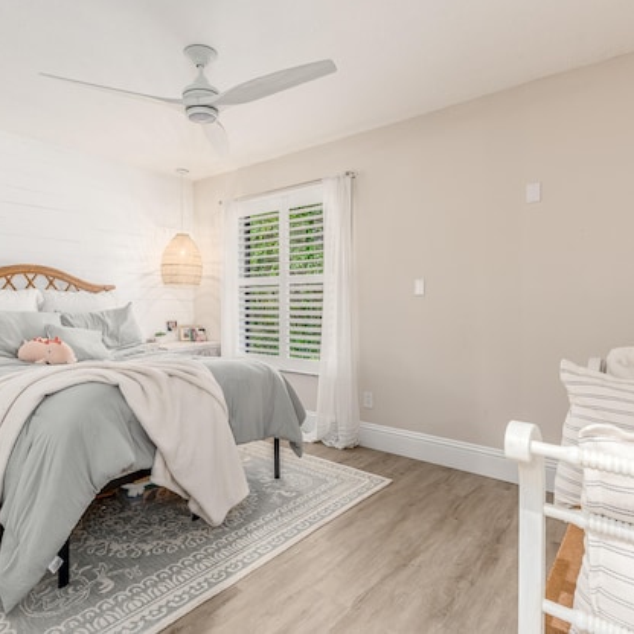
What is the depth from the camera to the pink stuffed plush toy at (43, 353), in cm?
294.1
